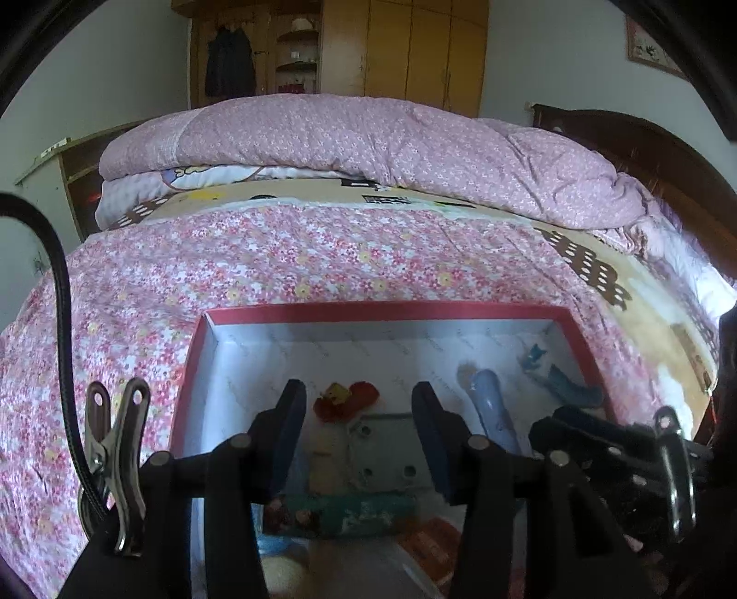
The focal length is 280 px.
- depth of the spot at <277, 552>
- 9.6 cm
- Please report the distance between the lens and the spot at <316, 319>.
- 17.2 cm
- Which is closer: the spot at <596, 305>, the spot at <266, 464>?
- the spot at <266, 464>
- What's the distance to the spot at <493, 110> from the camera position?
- 192.7 cm
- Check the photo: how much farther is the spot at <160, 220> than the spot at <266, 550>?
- 25.8 cm
